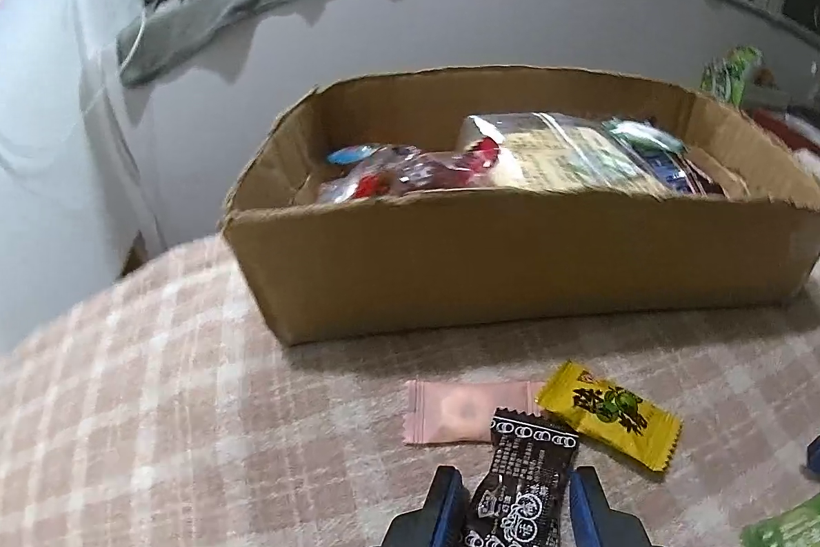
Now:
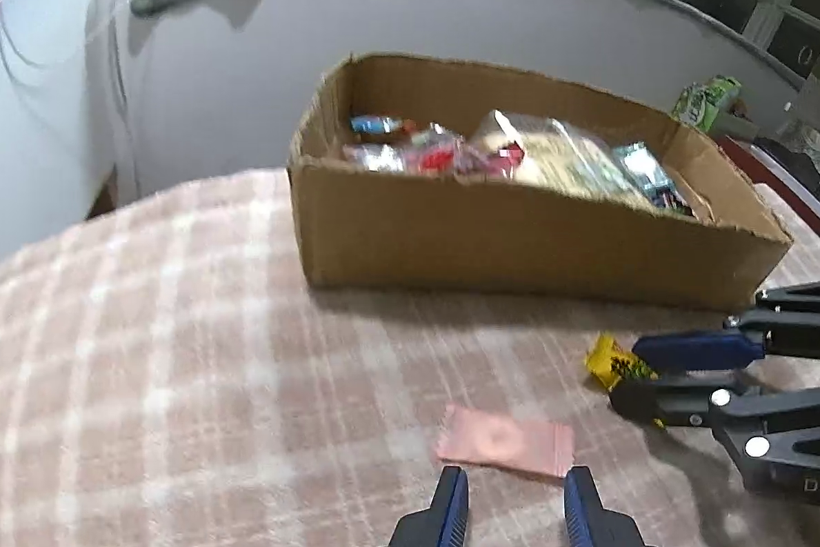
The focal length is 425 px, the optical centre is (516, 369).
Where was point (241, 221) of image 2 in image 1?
[221, 281]
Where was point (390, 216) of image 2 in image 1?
[333, 258]
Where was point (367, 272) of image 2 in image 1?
[334, 321]
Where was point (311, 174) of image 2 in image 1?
[238, 226]
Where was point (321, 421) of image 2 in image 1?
[289, 498]
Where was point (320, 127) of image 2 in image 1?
[274, 169]
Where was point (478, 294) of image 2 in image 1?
[467, 328]
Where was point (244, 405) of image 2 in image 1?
[215, 483]
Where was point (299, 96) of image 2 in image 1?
hidden
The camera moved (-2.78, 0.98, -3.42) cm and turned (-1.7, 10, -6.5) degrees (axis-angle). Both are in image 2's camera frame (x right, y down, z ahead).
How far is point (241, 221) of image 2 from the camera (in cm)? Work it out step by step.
In image 1: (221, 281)
Lens distortion: too large to triangulate
Estimated depth ≈ 18.3 cm
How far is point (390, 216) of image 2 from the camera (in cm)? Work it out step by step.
In image 1: (333, 258)
Lens distortion: too large to triangulate
Estimated depth ≈ 14.4 cm
